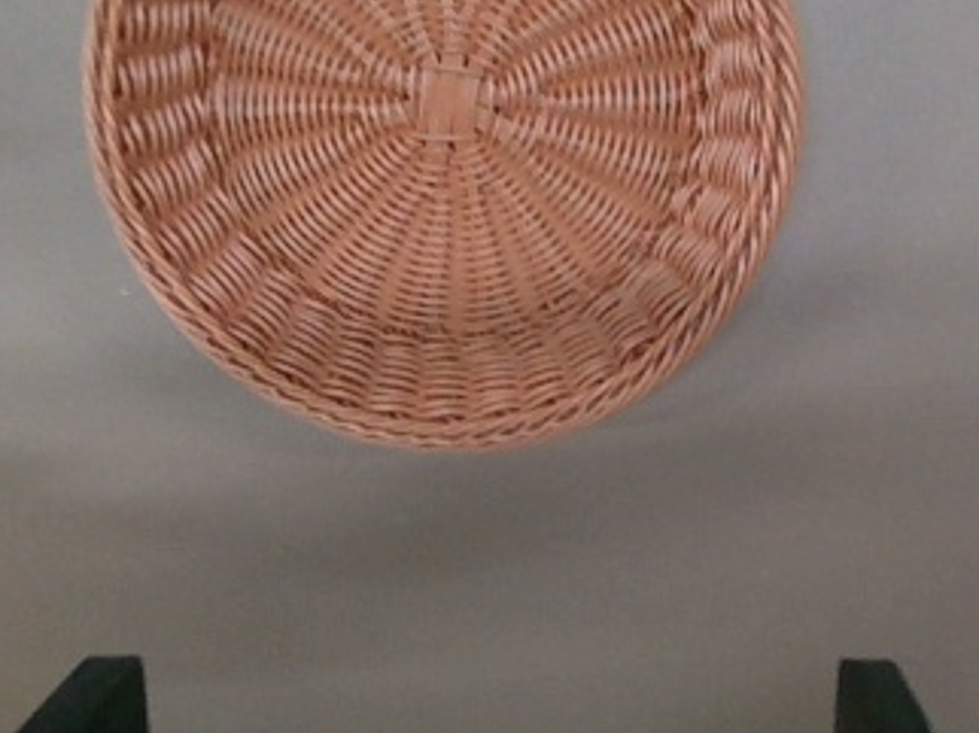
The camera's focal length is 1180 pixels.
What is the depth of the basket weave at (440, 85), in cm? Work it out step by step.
Physical size ≈ 29.0 cm
Edges: (86, 85), (798, 85)
Apparent size = 798 − 86 = 712 px
Distance from the camera = focal length × physical size ÷ apparent size = 1180 × 29.0 ÷ 712 = 48.1 cm
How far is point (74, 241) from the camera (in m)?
0.543
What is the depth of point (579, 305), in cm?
53.8
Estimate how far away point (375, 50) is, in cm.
51.8
